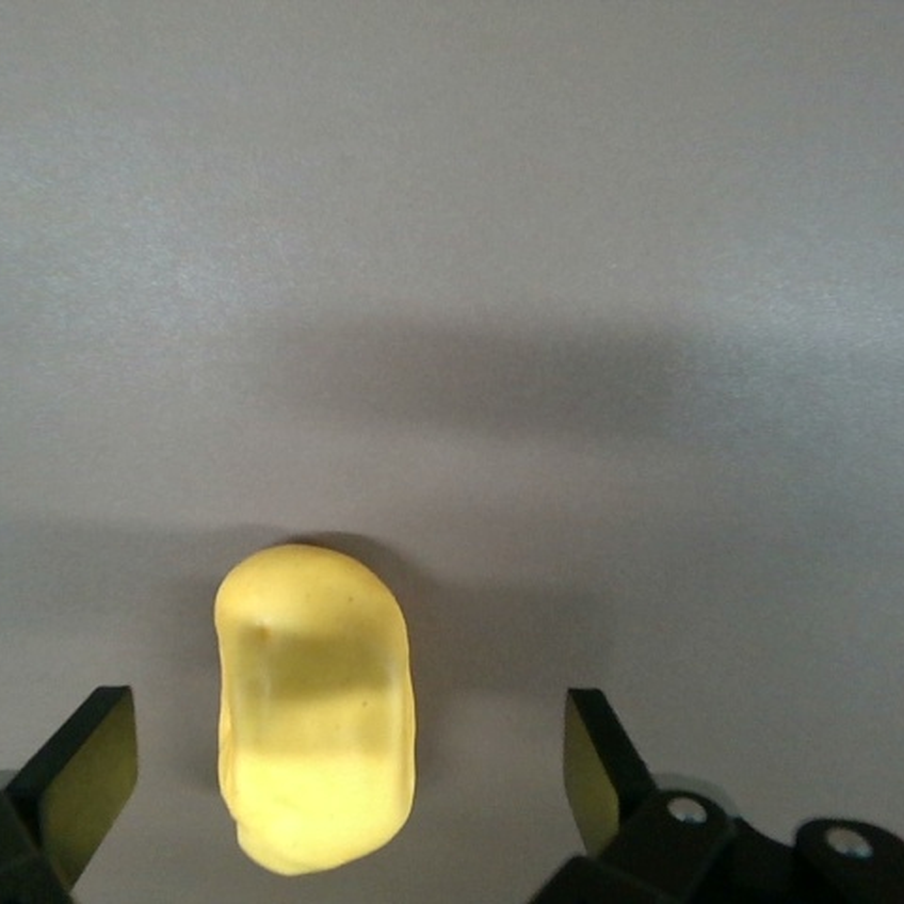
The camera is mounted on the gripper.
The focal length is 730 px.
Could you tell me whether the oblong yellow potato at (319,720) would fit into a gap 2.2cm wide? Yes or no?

no

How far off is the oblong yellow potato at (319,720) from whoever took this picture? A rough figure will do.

about 17cm

